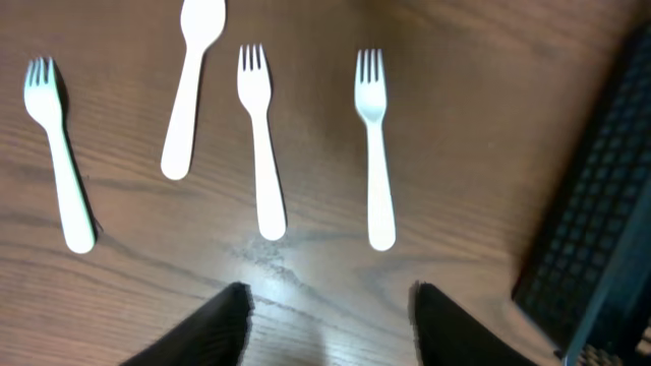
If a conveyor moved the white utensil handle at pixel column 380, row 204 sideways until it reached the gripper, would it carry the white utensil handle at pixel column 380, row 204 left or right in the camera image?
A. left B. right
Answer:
A
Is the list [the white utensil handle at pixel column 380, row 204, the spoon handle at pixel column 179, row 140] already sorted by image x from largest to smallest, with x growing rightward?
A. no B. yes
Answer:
B
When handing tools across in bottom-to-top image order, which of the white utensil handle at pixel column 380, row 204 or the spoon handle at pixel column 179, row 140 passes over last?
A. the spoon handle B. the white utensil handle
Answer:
A
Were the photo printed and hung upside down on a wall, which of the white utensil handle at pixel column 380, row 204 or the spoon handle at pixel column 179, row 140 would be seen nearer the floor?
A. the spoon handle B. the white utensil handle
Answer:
A
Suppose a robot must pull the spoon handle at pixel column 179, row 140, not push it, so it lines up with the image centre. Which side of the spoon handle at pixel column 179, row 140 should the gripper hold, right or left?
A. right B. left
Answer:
A
